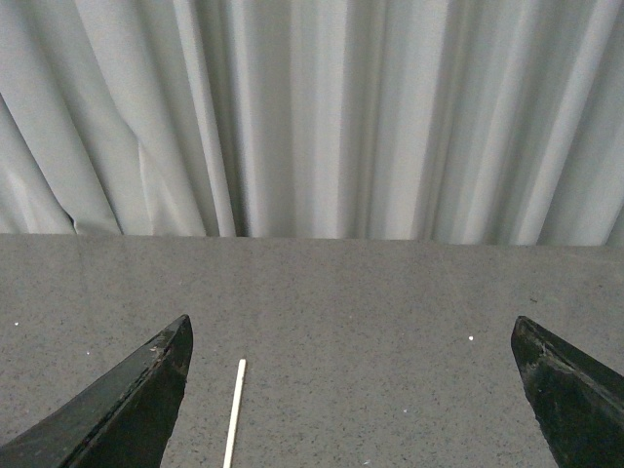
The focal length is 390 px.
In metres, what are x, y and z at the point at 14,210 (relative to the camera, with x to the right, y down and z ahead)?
(-0.543, -0.052, 0.700)

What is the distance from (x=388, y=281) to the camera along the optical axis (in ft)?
1.942

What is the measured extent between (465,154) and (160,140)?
1.635 feet

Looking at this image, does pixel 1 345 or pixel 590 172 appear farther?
pixel 590 172

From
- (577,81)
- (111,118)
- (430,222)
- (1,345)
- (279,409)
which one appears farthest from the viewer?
(430,222)

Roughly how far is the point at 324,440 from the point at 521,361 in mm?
323

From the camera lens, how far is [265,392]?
41.8 cm

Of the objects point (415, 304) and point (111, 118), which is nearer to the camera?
point (415, 304)

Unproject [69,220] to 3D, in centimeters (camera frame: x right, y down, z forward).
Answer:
(-44.0, -3.2, 69.9)

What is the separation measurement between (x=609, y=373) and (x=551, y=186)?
65.5 cm

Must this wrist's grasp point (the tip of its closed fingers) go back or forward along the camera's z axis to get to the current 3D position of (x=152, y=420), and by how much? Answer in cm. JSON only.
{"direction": "back", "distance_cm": 2.1}

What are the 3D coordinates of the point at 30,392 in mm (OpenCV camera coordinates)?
(-306, 167, 418)

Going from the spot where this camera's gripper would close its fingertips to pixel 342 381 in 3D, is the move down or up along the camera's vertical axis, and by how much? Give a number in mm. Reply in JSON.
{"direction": "down", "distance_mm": 137}

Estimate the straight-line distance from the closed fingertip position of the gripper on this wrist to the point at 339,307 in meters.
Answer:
0.444

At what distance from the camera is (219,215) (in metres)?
0.697

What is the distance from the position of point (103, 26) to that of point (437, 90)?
46.8 centimetres

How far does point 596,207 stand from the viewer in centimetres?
65.5

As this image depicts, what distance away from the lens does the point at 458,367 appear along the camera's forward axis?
1.471ft

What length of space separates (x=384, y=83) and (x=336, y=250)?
279 mm

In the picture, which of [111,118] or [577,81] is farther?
[111,118]

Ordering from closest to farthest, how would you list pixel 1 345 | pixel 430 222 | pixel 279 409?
pixel 279 409 < pixel 1 345 < pixel 430 222

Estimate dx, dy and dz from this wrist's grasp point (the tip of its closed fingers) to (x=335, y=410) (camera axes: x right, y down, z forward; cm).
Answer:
(1.6, 15.6, 29.9)

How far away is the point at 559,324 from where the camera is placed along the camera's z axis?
1.674 feet

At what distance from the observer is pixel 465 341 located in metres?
0.482

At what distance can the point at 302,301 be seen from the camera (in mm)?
550

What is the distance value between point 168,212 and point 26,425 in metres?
0.388

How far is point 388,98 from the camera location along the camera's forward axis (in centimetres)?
61.5
